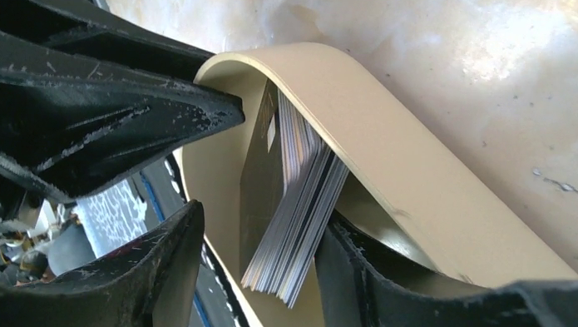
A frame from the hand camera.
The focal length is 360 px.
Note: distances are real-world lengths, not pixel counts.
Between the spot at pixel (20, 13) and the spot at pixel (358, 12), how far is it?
Approximately 4.5 inches.

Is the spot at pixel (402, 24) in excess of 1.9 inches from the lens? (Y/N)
Y.

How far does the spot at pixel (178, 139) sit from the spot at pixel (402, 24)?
That's roughly 3.5 inches.

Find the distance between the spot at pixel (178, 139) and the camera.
About 5.5 inches from the camera.

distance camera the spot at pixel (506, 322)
The spot at pixel (506, 322) sits about 1.5 inches away.

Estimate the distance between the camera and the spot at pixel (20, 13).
About 4.5 inches.

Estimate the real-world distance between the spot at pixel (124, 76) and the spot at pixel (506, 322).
Roughly 4.6 inches.

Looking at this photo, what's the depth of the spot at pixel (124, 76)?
Around 4.5 inches.

